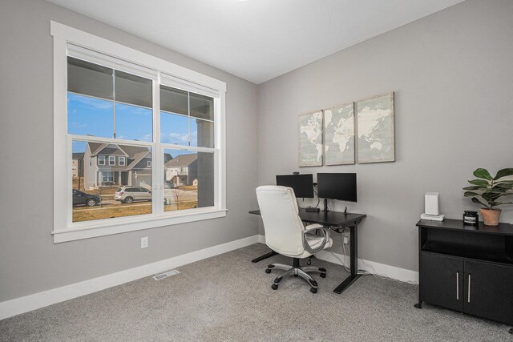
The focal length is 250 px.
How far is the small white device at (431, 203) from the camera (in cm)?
241.8
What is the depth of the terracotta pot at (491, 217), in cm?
209.6
